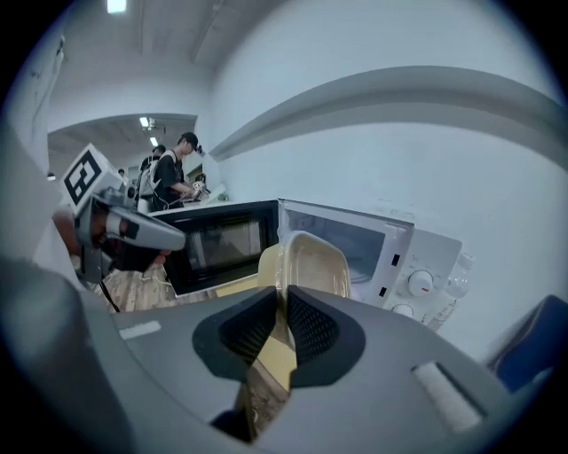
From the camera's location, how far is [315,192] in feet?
2.542

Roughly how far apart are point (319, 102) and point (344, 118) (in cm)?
18.5

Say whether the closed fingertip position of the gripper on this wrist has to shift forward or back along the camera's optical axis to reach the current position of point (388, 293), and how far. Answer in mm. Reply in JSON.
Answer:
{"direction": "forward", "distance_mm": 95}

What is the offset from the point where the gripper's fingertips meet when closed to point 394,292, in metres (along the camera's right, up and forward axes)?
(0.201, -0.067, 0.076)

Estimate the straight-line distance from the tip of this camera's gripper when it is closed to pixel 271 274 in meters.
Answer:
0.019

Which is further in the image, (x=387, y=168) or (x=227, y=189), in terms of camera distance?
(x=227, y=189)

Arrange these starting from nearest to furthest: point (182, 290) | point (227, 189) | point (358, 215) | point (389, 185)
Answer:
point (358, 215)
point (182, 290)
point (389, 185)
point (227, 189)

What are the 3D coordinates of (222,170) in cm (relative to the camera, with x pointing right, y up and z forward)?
(-98.3, 84.7, 192.7)

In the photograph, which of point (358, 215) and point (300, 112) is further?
point (300, 112)

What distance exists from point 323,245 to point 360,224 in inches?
5.58

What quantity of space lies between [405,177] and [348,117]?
0.402 metres

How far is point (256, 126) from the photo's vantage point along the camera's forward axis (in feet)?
3.184

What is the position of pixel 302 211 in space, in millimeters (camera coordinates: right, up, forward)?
(48, 35, 361)

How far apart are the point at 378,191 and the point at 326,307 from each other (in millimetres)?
621

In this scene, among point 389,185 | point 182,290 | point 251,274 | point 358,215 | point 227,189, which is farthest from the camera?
point 227,189

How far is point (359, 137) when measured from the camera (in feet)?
1.705

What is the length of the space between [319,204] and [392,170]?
1.426ft

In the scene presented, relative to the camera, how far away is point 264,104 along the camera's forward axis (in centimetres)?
71.5

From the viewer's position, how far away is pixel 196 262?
32.8 centimetres

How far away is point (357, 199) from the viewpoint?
1.955ft

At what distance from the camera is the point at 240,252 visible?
1.311 feet

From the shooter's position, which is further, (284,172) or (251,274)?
(284,172)

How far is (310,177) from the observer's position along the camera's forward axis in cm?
78.3

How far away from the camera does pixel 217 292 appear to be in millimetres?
361

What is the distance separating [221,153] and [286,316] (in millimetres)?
2341

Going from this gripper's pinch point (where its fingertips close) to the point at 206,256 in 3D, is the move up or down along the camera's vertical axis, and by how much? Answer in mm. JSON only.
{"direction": "down", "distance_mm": 39}

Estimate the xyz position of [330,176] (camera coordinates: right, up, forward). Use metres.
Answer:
(0.248, 0.260, 0.678)
